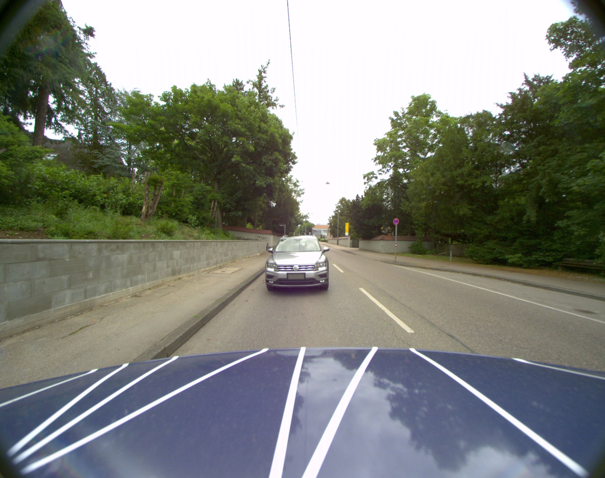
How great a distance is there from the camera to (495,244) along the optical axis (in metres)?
13.0

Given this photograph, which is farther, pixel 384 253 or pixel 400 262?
pixel 384 253

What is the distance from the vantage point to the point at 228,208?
1815 cm

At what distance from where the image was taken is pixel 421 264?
14.1 meters

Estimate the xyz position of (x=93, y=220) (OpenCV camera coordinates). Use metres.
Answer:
(-6.61, -0.65, 6.68)

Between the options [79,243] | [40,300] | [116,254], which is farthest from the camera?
[79,243]

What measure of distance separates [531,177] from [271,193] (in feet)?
55.9

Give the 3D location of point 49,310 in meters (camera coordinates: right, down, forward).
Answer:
(-3.90, 1.06, 3.25)

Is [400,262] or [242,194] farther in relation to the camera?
[242,194]

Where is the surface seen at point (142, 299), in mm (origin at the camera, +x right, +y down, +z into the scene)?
(-3821, 1368, 5051)

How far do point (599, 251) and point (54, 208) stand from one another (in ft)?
59.0

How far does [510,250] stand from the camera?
1264cm

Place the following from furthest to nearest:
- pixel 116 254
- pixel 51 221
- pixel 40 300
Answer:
pixel 51 221 → pixel 116 254 → pixel 40 300

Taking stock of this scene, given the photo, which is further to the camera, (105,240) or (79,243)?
(105,240)

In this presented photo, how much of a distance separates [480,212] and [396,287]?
428 inches

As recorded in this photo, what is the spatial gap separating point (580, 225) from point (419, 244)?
13.7m

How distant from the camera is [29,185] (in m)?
5.38

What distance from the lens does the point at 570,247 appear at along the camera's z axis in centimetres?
1042

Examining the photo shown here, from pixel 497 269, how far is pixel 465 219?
5.40 meters

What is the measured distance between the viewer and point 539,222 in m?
11.4

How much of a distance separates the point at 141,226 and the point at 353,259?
13.2 meters

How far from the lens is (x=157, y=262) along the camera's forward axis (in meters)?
5.67

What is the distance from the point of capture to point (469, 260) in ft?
56.3
